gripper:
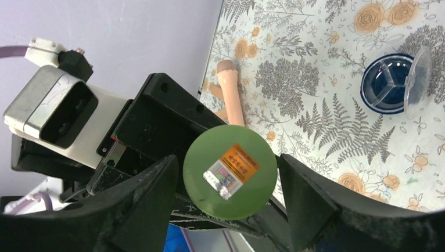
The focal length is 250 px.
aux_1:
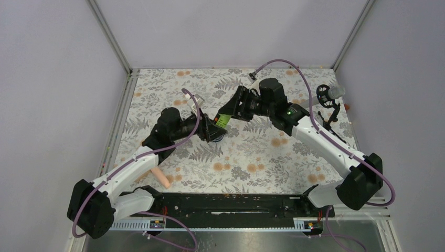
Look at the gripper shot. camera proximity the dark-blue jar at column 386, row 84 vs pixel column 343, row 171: dark-blue jar at column 386, row 84
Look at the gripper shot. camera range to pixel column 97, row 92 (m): 0.189
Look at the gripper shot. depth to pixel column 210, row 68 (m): 0.673
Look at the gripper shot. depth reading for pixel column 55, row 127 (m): 0.155
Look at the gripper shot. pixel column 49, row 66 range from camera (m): 0.154
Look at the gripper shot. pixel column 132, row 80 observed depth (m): 0.689
